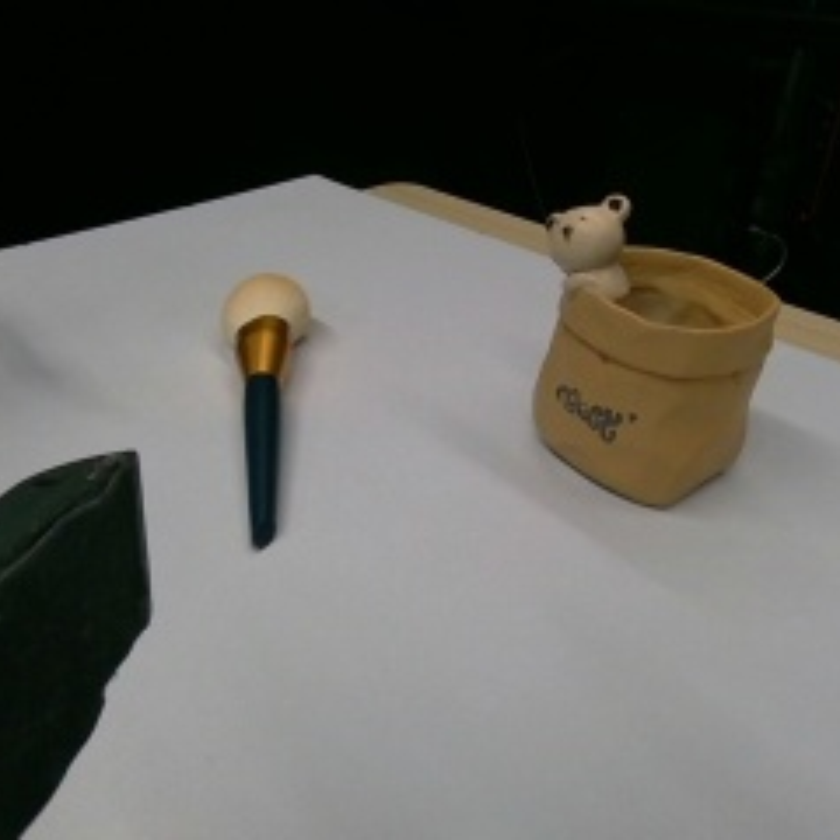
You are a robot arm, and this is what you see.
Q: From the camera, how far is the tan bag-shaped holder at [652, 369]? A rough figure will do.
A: It's roughly 10 in from the lens.
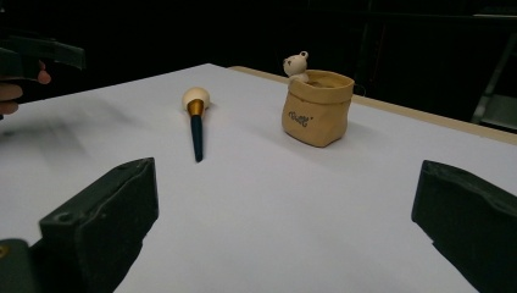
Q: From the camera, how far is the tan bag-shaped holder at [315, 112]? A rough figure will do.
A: It's roughly 12 in from the lens.
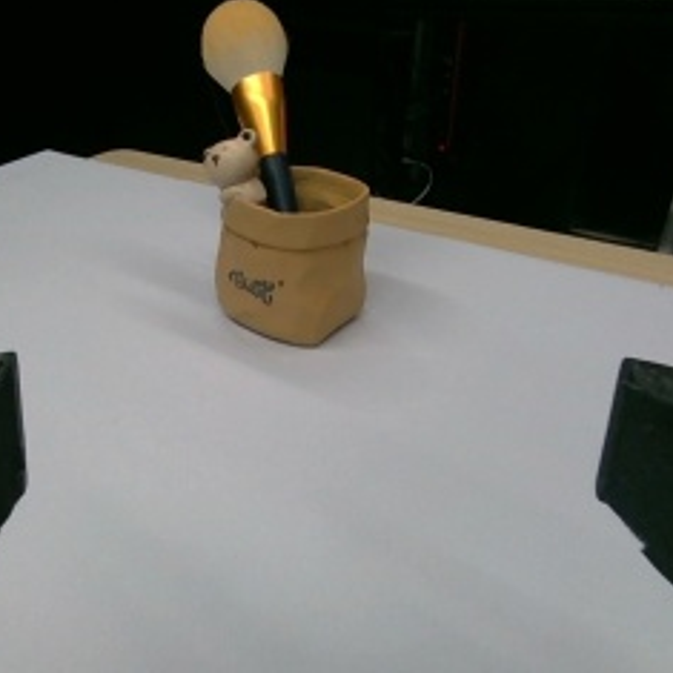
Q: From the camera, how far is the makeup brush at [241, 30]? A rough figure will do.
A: It's roughly 13 in from the lens.
